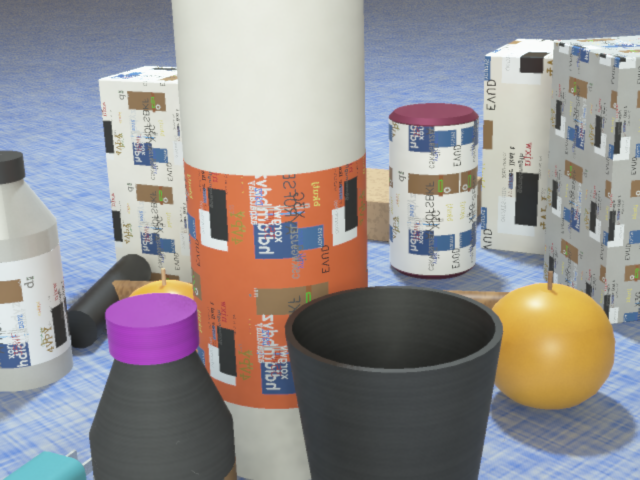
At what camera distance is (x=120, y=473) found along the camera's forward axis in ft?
1.069

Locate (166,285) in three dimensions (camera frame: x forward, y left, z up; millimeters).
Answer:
(595, 91, -27)

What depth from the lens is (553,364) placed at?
1.700 ft

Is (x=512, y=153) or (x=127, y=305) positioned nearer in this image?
(x=127, y=305)

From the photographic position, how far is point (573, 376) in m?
0.520

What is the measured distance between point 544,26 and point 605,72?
1670 millimetres

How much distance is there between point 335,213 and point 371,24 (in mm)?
1962

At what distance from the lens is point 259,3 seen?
419 millimetres

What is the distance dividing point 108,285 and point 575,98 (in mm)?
338

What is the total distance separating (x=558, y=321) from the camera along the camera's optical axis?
522mm

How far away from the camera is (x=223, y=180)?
1.472 ft

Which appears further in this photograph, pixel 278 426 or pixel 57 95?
pixel 57 95

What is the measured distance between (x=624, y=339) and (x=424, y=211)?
6.74 inches

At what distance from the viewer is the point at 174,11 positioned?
0.448m

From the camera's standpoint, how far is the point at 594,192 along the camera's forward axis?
652mm

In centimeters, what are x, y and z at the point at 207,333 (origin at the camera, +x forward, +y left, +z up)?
(48.5, 5.4, -4.5)

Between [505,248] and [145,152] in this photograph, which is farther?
[505,248]
